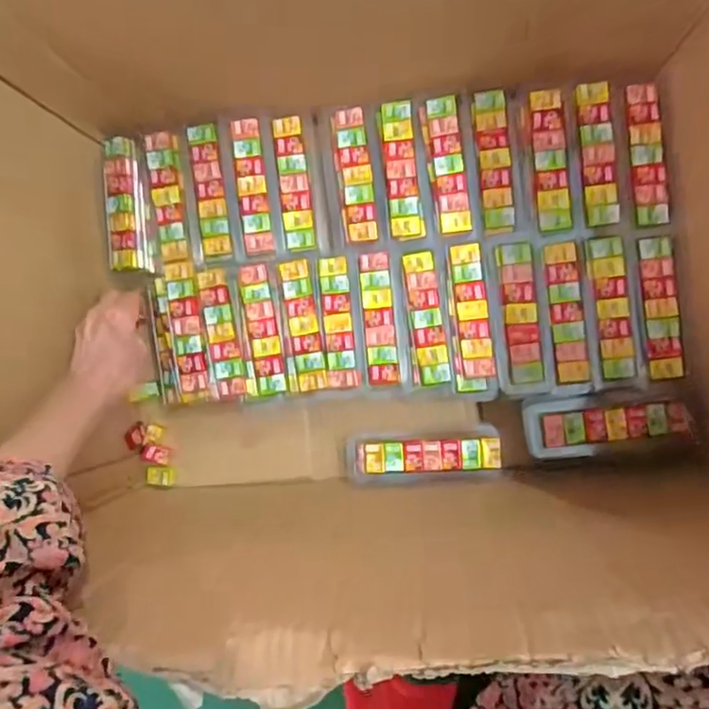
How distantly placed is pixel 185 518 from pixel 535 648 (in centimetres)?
33.4

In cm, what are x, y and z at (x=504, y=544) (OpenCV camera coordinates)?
(10.4, 13.2, 40.0)

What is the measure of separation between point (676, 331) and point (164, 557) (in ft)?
1.47

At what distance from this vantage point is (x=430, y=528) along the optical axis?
1.463ft

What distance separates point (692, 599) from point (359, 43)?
1.853 feet

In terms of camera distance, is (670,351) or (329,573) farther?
(670,351)

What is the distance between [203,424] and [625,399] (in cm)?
39.8

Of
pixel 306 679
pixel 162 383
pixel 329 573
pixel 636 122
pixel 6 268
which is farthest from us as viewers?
pixel 162 383

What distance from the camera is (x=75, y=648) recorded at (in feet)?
0.85

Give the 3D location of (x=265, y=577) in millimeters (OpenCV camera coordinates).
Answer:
(-60, 149, 385)

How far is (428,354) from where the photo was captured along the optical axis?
1.703ft

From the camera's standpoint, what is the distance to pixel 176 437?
0.58m

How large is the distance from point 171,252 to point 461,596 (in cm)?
39.5

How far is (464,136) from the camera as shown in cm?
51.3

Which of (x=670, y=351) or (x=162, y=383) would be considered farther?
(x=162, y=383)

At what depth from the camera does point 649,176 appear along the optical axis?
1.599ft

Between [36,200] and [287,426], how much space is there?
0.30 m

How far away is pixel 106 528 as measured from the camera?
1.569ft

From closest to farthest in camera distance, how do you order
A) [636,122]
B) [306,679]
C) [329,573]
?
[306,679] → [329,573] → [636,122]

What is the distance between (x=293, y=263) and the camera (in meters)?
0.53

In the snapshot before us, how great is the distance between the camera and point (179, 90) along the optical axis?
0.58 metres

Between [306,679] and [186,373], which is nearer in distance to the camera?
[306,679]

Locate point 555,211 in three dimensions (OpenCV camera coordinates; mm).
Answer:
(174, -124, 498)
